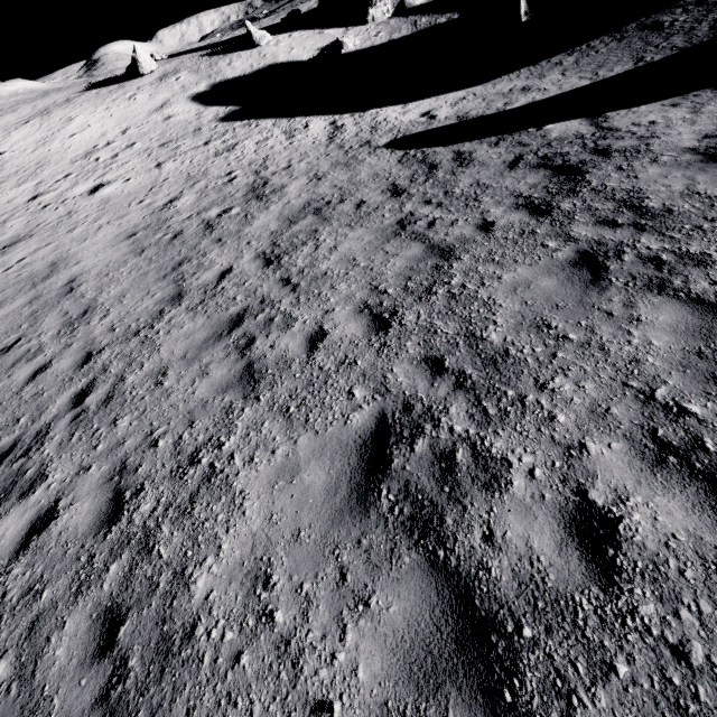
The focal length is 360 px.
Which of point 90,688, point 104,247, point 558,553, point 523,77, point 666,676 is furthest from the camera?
point 523,77

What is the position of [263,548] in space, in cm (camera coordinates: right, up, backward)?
(-88, -176, -332)

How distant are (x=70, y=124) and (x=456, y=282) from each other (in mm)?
29654

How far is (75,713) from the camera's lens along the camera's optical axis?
2762 mm

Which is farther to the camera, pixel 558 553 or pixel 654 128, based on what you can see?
pixel 654 128

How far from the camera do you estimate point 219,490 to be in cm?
394

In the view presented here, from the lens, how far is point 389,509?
3.29 meters

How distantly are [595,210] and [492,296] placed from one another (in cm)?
305

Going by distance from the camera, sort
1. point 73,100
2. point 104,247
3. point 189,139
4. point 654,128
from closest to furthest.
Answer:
point 654,128, point 104,247, point 189,139, point 73,100

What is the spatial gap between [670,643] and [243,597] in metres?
3.01

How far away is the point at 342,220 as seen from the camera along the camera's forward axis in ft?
30.2

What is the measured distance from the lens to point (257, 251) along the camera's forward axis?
29.5 feet

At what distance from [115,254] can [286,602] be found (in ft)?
38.2

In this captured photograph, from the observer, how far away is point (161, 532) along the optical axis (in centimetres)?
372

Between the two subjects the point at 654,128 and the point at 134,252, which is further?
the point at 134,252

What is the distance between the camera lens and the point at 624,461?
3.01m

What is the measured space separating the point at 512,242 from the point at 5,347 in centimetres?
1100

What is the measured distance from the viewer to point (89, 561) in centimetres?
371

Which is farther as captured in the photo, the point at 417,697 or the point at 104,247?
the point at 104,247

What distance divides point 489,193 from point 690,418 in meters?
6.74

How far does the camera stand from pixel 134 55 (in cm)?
2672

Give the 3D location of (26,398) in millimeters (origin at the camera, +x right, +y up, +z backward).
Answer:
(-5990, -717, -6465)

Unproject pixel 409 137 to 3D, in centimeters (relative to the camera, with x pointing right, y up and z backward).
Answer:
(201, 871, -1412)
